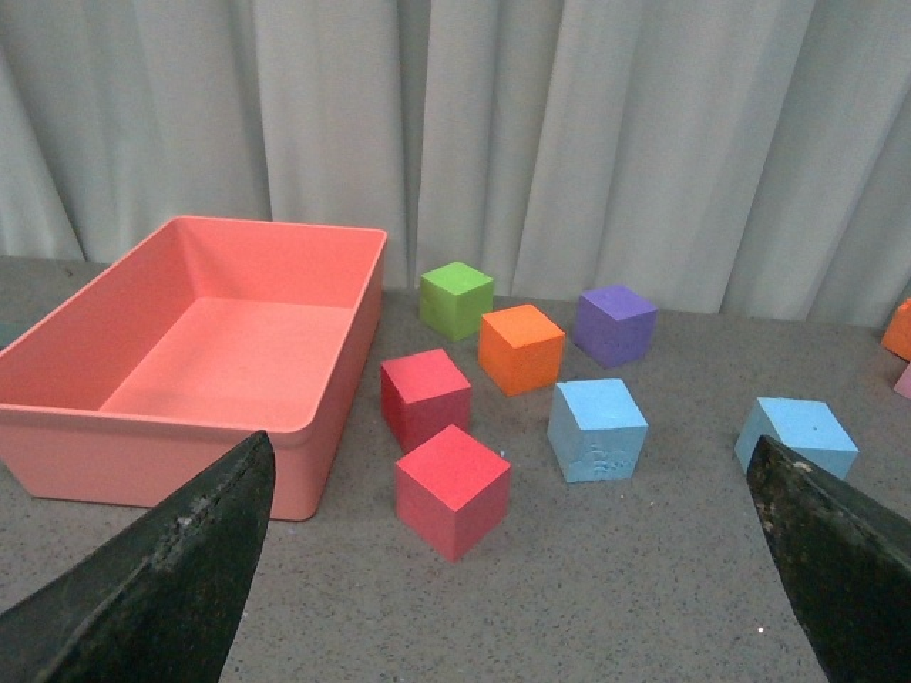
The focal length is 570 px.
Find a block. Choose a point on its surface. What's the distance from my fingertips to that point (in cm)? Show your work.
Where the fingertips would meet: pixel (512, 453), depth: about 10.2 cm
Block: pixel (450, 480), depth: about 38.9 cm
Forward = object depth - fingertip depth = 38.9 - 10.2 = 28.7 cm
Right of the fingertips: about -1.3 cm
Down from the fingertips: about 7.1 cm
Straight-line distance = sqrt(forward^2 + right^2 + down^2) = sqrt(28.7^2 + (-1.3)^2 + 7.1^2) = 29.6 cm
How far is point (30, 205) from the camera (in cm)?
71.7
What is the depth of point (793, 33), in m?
0.539
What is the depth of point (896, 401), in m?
0.583
